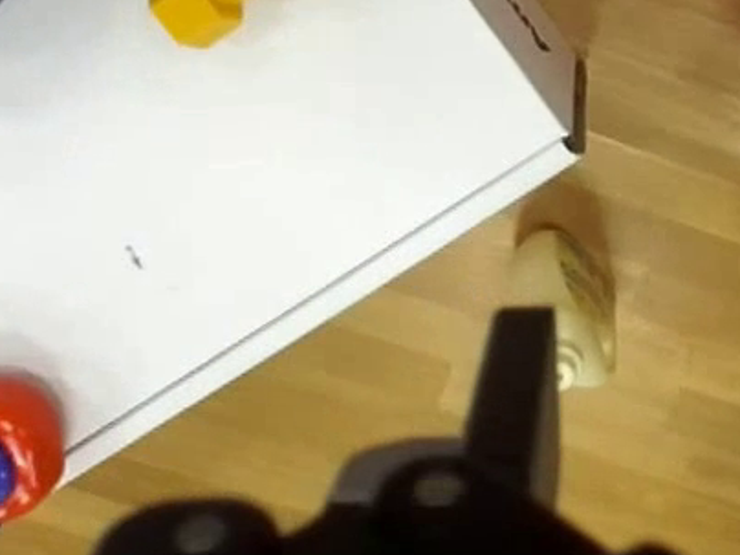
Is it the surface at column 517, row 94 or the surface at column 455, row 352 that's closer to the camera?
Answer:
The surface at column 517, row 94
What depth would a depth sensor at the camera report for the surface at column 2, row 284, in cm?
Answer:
54.5 centimetres
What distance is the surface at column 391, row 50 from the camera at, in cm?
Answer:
47.7 centimetres
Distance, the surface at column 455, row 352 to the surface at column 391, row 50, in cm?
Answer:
21.3 centimetres
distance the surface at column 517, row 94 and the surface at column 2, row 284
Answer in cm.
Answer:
20.7 centimetres
